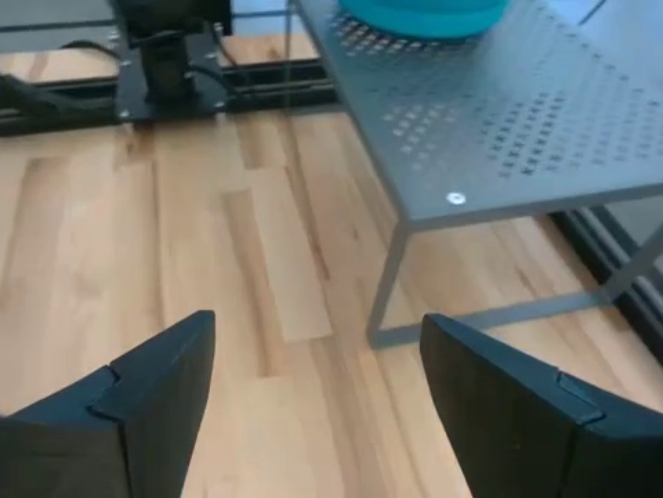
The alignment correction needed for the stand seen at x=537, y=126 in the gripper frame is 6.0 inches to the right and 1.2 inches up.
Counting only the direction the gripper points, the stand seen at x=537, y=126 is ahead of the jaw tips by 8.0 inches.
